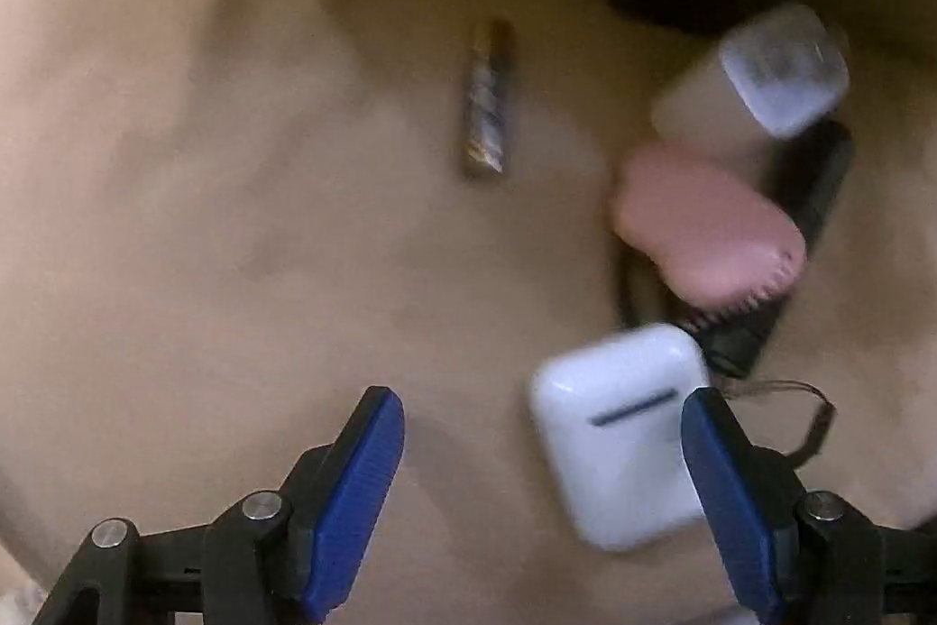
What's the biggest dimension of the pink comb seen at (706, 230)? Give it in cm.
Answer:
5.2 centimetres.
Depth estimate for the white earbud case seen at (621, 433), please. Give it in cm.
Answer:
12.3 centimetres.
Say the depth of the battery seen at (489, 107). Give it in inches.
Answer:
5.4 inches.
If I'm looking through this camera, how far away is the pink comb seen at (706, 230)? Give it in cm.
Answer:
13.4 centimetres.
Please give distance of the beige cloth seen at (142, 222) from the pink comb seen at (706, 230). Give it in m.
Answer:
0.147 metres.
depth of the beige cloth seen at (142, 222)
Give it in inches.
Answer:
4.7 inches.
